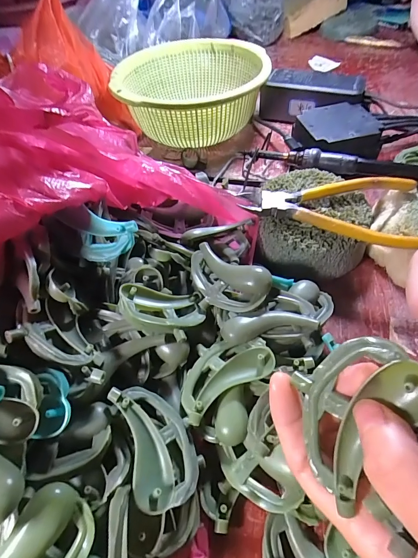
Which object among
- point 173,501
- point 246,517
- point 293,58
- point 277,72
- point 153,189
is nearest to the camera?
point 173,501

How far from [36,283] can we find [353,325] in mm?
231

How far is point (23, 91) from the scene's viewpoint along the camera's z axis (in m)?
0.222

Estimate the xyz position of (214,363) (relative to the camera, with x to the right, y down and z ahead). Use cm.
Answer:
(0.4, 5.6, 21.5)

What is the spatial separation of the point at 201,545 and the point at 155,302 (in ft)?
0.474

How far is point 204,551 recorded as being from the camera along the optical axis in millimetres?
180

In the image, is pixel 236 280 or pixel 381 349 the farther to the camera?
pixel 236 280

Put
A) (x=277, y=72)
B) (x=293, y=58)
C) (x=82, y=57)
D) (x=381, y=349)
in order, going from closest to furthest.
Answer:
(x=381, y=349) → (x=82, y=57) → (x=277, y=72) → (x=293, y=58)

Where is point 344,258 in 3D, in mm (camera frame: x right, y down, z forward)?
(115, -17, 273)

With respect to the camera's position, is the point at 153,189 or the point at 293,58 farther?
the point at 293,58

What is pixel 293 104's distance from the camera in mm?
432

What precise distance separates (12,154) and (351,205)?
0.854 ft

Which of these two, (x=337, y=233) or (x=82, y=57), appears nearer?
(x=337, y=233)

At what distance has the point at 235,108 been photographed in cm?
37.7

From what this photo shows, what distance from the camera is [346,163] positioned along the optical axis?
314 mm

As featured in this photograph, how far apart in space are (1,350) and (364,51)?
2.419 feet

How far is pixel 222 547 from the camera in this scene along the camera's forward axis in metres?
0.182

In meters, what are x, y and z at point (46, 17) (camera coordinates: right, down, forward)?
(-0.151, -0.242, 0.298)

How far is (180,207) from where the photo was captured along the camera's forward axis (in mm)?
301

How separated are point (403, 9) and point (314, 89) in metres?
0.491

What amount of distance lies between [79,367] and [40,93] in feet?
0.624

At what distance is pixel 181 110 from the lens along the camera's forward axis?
0.356 metres

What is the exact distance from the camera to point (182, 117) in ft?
1.208
